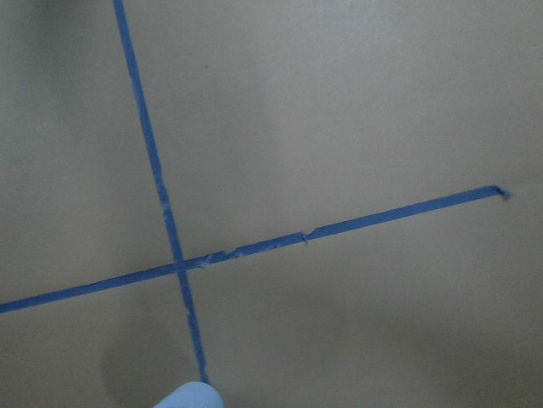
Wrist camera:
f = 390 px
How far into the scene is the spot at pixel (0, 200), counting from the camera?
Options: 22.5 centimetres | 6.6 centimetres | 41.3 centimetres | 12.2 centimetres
41.3 centimetres
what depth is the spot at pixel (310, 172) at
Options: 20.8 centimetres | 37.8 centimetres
37.8 centimetres
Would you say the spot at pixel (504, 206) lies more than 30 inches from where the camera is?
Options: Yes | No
No
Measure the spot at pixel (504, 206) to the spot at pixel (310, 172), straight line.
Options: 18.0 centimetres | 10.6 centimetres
18.0 centimetres
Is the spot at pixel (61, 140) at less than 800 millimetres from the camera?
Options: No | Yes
Yes
